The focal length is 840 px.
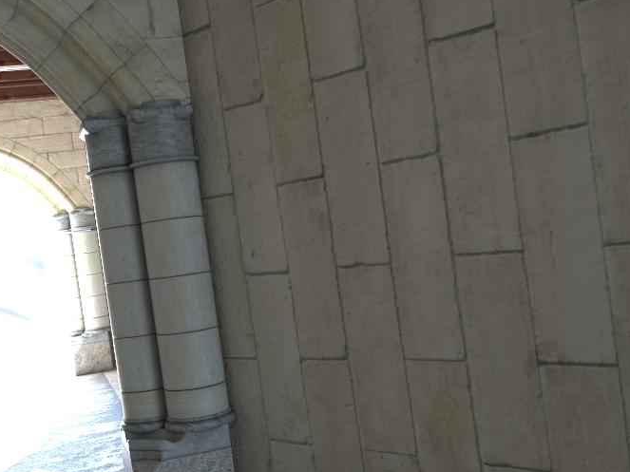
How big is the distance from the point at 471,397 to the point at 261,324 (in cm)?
98

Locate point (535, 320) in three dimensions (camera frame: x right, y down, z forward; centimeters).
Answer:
(66, 26, 256)

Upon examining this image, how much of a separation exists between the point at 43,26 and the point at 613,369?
8.16ft

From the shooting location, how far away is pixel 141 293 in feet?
11.4

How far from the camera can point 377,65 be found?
113 inches

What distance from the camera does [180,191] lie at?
11.1ft

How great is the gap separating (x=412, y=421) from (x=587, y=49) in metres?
1.33

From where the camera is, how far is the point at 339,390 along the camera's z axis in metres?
3.13

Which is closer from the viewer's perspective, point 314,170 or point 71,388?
point 314,170

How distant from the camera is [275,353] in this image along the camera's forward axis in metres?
3.34

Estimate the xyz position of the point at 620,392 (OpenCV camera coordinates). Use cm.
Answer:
(86, 44, 240)

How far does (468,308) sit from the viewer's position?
2719 mm

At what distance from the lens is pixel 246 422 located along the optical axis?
138 inches

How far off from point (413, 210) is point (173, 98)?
1.18m

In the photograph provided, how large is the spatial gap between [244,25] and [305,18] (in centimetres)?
32

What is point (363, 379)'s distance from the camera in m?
3.04

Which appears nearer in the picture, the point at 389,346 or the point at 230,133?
the point at 389,346

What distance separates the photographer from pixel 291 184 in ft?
10.5

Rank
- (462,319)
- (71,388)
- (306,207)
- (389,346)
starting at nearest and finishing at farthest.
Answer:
(462,319) < (389,346) < (306,207) < (71,388)

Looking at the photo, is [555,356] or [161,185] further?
[161,185]

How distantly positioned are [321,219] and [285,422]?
0.85 m

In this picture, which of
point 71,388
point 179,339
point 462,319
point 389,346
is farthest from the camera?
point 71,388

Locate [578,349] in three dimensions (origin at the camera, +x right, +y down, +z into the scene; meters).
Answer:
(0.77, 0.33, 2.48)
